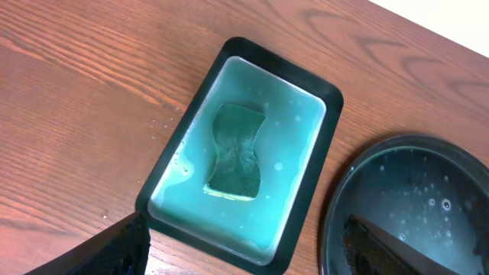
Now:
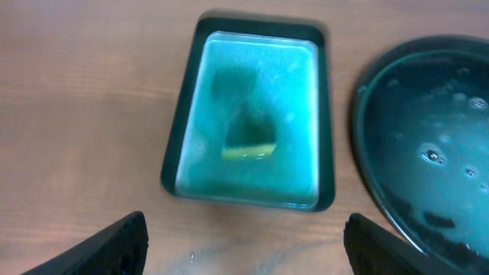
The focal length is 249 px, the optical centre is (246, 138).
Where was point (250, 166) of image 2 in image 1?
[223, 206]
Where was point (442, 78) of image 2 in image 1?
[424, 179]
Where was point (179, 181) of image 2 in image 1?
[153, 199]
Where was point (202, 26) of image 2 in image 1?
[227, 47]
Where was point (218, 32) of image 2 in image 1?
[239, 58]
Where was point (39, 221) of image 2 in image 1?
[3, 194]
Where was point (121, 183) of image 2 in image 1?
[96, 182]
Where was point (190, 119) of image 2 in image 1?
[184, 140]
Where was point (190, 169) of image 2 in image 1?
[167, 190]
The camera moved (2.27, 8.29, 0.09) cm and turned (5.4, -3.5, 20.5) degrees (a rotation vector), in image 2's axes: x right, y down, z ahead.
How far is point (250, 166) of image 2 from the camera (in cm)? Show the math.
Same point in image 1: (223, 206)
Lens distortion: small
Corrected for the turn = (223, 206) rotated by (-5.4, 3.5, -20.5) degrees = (268, 233)
Parallax in y = 233 - 166 = 67 px
Pixels from centre = 233 - 138 = 95 px
Depth = (focal length × move down - pixels from centre × move ahead) / parallax = (249 × 8.29 - 95 × 0.09) / 67 = (2064.21 - 8.55) / 67 = 2055.66 / 67 = 30.7 cm
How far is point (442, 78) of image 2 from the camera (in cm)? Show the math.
Same point in image 1: (424, 179)
Lens distortion: small
Corrected for the turn = (424, 179) rotated by (-5.4, 3.5, -20.5) degrees = (457, 134)
Parallax in y = 134 - 78 = 56 px
Pixels from centre = 134 - 138 = -4 px
Depth = (focal length × move down - pixels from centre × move ahead) / parallax = (249 × 8.29 - (-4) × 0.09) / 56 = (2064.21 - (-0.36)) / 56 = 2064.57 / 56 = 36.9 cm
